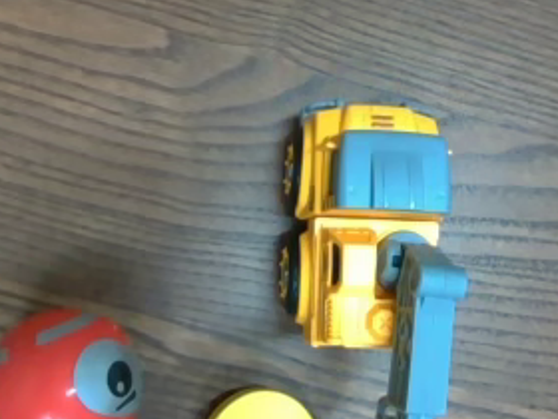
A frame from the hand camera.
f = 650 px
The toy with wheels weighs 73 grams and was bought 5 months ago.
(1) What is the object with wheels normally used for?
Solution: It is normally used by children for play.
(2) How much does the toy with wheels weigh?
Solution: The toy with wheels weighs 73 grams.
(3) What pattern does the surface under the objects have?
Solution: It has a streaky wood grain pattern.
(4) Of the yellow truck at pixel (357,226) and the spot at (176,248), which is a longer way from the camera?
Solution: The spot at (176,248).
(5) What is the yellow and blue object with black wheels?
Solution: A toy truck
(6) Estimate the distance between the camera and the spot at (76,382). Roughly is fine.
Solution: 22 centimetres.
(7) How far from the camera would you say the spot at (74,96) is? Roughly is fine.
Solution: 28 centimetres.
